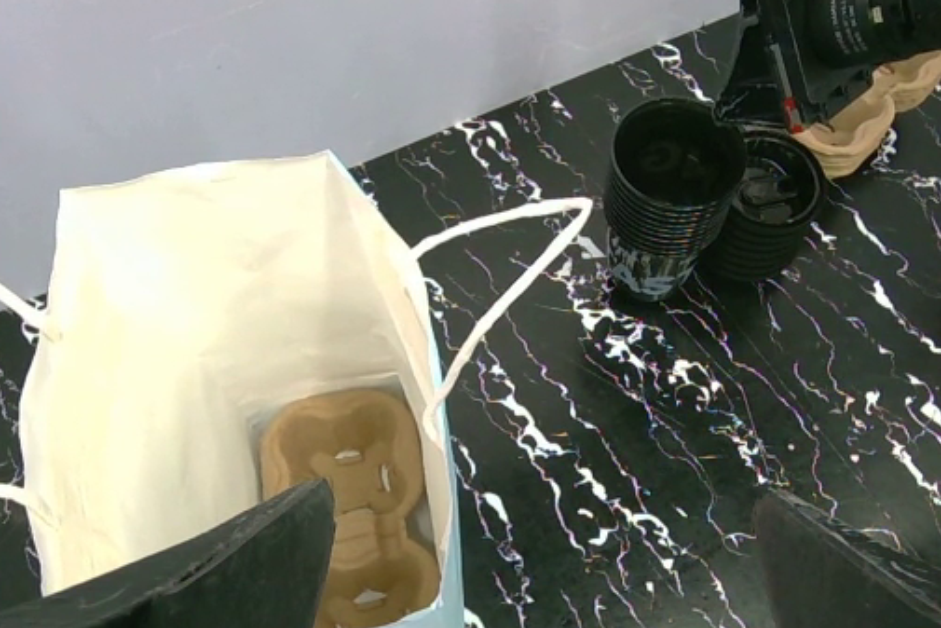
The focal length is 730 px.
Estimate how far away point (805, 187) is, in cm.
55.5
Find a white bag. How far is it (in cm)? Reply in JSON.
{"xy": [224, 293], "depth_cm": 37.5}
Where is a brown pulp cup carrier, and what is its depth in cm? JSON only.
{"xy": [353, 438], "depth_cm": 52.2}
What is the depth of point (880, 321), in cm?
60.5
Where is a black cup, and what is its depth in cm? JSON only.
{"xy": [675, 174], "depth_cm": 54.1}
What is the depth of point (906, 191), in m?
0.666
